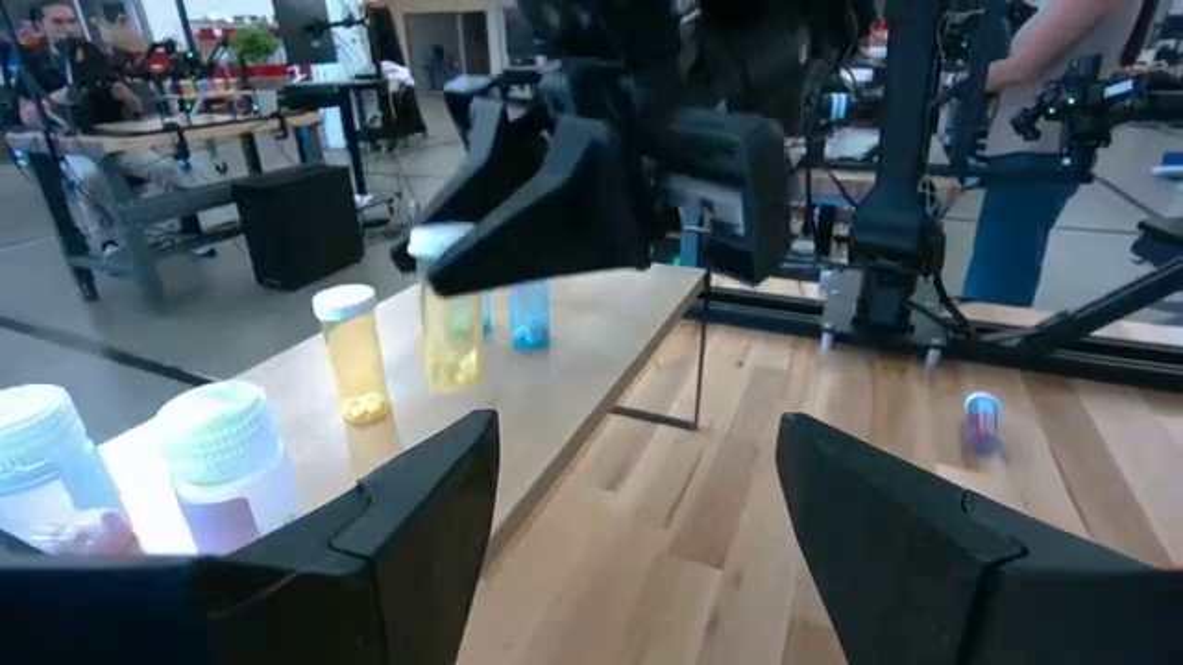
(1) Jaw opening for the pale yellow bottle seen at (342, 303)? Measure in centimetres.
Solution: Something like 2 centimeters.
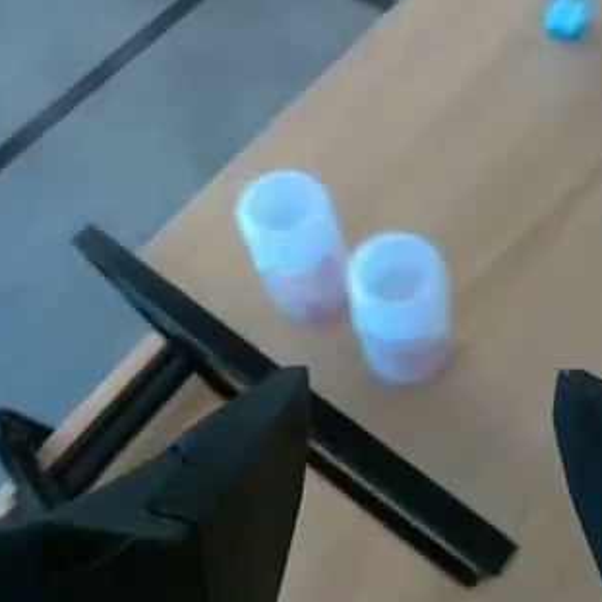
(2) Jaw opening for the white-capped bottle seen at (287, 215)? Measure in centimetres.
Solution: Something like 3 centimeters.
